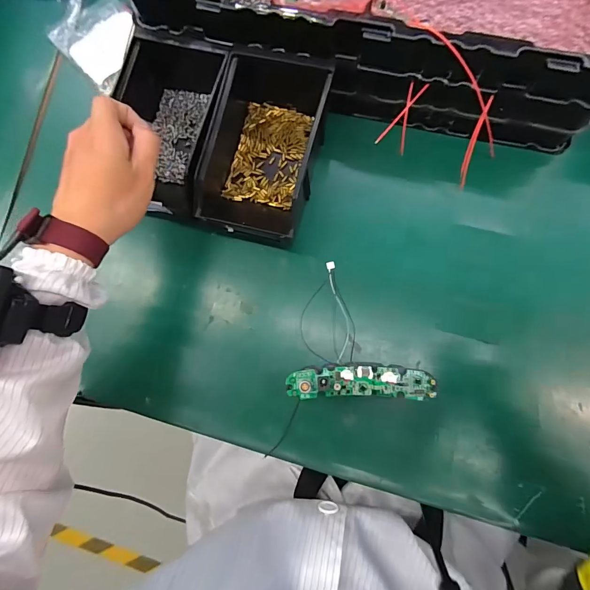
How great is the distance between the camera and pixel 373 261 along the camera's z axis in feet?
1.289

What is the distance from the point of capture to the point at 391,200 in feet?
1.322

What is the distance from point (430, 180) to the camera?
1.336 feet

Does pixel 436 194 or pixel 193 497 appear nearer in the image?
pixel 436 194

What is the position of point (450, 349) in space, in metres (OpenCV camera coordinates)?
(0.159, 0.056, 0.372)

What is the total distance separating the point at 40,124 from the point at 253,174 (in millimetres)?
281

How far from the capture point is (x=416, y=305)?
38.5cm

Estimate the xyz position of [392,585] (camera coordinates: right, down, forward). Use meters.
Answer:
(0.087, 0.257, 0.323)

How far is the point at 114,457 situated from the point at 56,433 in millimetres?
593

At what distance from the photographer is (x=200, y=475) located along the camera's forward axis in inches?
21.39

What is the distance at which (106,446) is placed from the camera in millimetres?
766

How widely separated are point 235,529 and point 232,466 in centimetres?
20.9

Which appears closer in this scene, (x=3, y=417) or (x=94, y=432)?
(x=3, y=417)

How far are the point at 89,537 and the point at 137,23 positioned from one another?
4.191 feet

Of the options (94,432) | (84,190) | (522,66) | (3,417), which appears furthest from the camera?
(94,432)

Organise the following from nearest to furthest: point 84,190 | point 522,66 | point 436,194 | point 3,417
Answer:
1. point 3,417
2. point 84,190
3. point 522,66
4. point 436,194

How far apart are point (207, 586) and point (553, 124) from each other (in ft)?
1.673

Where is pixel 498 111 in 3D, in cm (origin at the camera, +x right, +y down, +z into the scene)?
(20.4, -18.4, 36.6)

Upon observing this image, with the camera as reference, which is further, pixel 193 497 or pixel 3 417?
pixel 193 497

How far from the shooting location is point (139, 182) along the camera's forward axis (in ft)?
0.987

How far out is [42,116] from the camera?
0.451 m

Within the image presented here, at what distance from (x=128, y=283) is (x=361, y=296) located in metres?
0.256

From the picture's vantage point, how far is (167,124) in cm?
42.4
